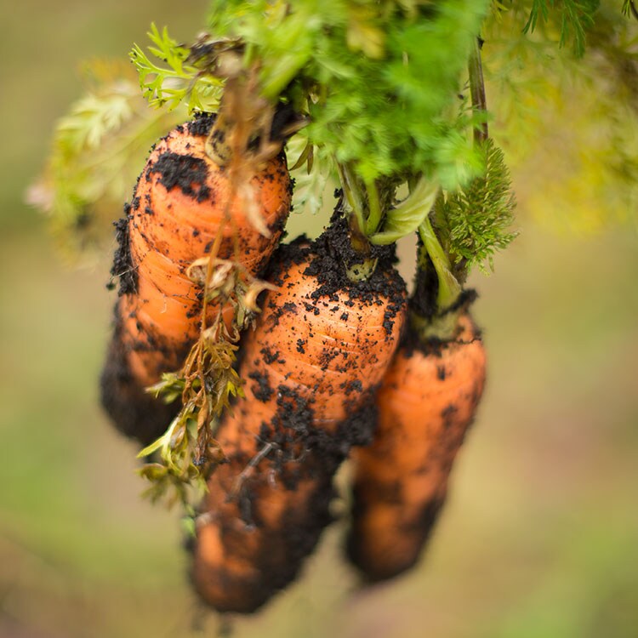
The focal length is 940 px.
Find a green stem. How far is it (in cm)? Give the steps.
Position in the image: (477, 91)
Edge pixels: (475, 38), (481, 143)
Apparent size = √((481 - 475)² + (143 - 38)²) = 105 px
Physical size ≈ 3.5 cm
Distance = focal length × physical size / apparent size = 940 × 3.5 / 105 = 31.3 cm
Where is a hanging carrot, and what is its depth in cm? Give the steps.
Position in the image: (294, 422)
Edge pixels: (226, 609), (345, 228)
Apparent size = √((345 - 226)² + (609 - 228)²) = 399 px
Physical size ≈ 14.8 cm
Distance = focal length × physical size / apparent size = 940 × 14.8 / 399 = 34.9 cm
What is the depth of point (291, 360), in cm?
33.3
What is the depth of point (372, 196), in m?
0.308
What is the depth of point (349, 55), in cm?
28.3
